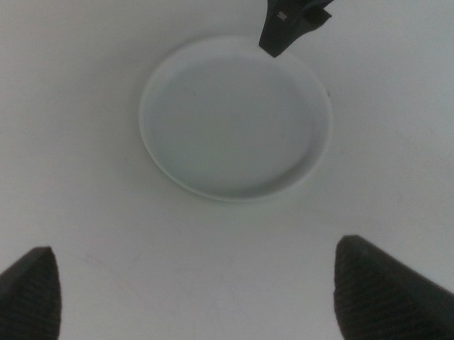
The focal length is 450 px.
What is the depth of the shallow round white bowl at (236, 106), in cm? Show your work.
True size ~ 20.0 cm
Edge pixels: (139, 119), (330, 119)
Size in the image = 330 - 139 = 191 px
Distance from the camera = focal length * true size / size in the image = 450 * 20.0 / 191 = 47.1 cm
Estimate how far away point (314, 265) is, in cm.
40.9
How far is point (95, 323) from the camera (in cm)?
38.9
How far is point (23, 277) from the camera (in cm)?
9.8
